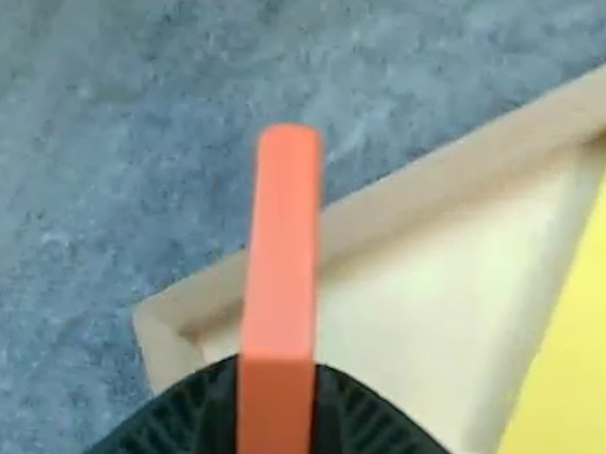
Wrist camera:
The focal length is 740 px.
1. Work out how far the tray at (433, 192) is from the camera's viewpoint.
The distance between the lens and the tray at (433, 192) is 14.5 cm.
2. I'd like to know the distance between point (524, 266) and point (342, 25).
distance from point (524, 266) to point (342, 25) is roughly 6.7 cm
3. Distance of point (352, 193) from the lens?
From the lens, point (352, 193) is about 15.9 cm away.
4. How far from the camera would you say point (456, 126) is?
The range from the camera to point (456, 126) is 15.2 cm.
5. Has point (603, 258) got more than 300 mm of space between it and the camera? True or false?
False.
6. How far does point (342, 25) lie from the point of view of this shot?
Point (342, 25) appears at a camera distance of 16.6 cm.
